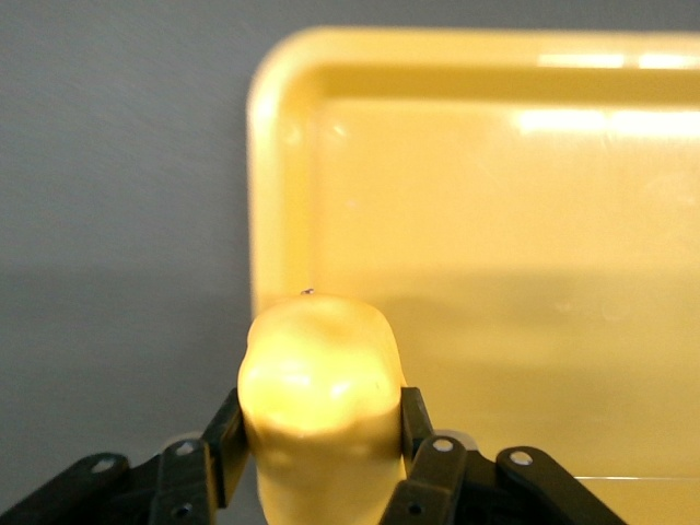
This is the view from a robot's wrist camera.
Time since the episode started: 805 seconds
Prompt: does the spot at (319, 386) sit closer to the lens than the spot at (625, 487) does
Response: yes

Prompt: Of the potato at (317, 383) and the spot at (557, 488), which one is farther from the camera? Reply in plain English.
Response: In terms of distance to the camera, between the spot at (557, 488) and the potato at (317, 383) the larger belongs to the potato at (317, 383).

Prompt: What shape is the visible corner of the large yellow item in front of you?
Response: The corner is smoothly rounded.

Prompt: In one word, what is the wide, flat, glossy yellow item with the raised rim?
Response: Tray

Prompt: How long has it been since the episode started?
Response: 805 seconds

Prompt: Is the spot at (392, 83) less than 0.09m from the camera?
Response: no

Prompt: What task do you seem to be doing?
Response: You seem to be picking up or placing a smooth yellow object by the edge of a yellow tray.

